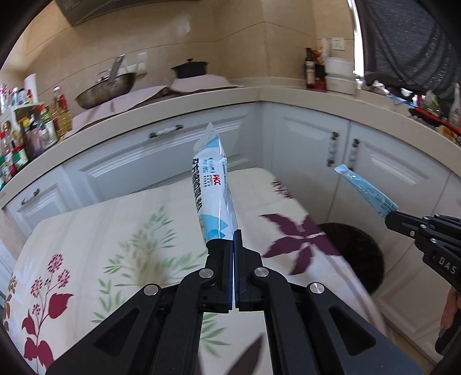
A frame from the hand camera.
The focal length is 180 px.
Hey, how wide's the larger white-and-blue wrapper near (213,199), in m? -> 0.028 metres
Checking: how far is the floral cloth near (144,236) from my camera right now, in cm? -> 26.5 centimetres
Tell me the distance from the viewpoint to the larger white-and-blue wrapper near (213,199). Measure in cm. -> 12.5 centimetres
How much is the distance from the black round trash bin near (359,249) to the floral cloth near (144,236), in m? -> 0.574 metres
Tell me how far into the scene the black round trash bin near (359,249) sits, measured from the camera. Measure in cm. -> 42.6 centimetres
